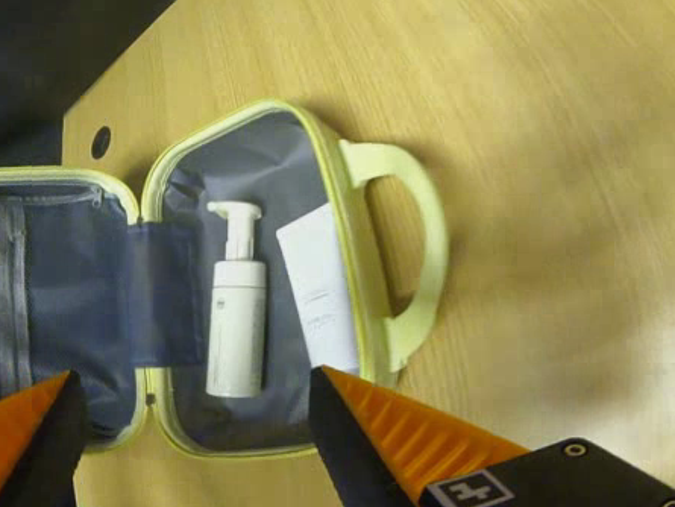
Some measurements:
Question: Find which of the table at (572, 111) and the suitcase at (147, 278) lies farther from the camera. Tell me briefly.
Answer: The suitcase.

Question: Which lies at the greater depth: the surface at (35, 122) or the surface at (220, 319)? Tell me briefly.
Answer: Farther: the surface at (35, 122)

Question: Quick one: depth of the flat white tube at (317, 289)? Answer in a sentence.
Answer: The camera is 36.1 cm from the flat white tube at (317, 289).

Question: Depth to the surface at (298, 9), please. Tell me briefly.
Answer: Close to 45.1 cm.

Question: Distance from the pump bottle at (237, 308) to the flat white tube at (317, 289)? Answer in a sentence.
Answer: That's roughly 7.6 cm.

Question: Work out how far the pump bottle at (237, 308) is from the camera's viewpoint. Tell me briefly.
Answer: 39.1 cm or so.

